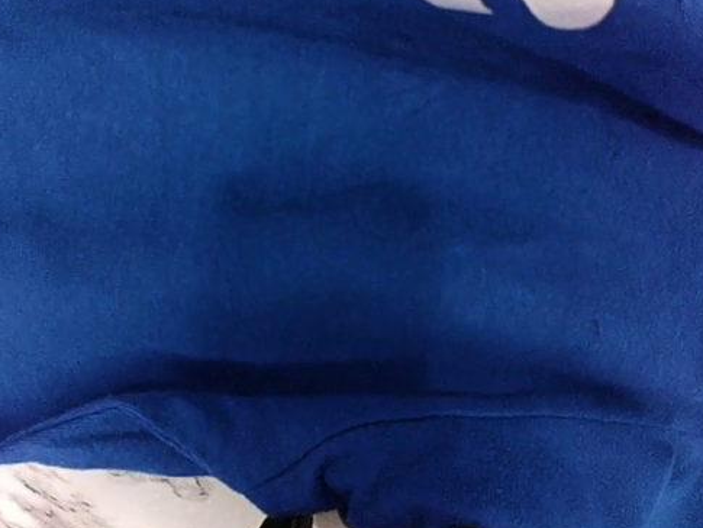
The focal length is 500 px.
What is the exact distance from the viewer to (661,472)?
94 mm

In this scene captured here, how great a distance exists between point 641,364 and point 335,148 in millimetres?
76

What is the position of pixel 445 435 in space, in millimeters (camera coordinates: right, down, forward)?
(18, 33, 90)

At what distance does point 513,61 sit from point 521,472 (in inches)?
3.01

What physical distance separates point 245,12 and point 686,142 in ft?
0.289

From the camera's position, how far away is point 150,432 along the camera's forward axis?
0.089m

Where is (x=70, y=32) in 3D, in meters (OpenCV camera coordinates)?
(-0.052, -0.041, 0.074)

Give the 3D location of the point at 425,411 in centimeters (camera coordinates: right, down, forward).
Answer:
(1.4, 2.8, 9.0)

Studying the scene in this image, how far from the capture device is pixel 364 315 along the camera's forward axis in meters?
0.088

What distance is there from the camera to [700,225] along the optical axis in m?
0.087

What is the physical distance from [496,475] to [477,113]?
0.067m

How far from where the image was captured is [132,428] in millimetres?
88

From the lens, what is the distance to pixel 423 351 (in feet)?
0.292

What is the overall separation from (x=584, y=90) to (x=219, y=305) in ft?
0.254

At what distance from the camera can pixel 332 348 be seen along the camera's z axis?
0.089m

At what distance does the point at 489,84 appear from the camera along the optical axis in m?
0.080

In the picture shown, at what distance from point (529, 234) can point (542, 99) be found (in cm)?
2.5

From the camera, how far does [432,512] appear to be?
0.275 feet
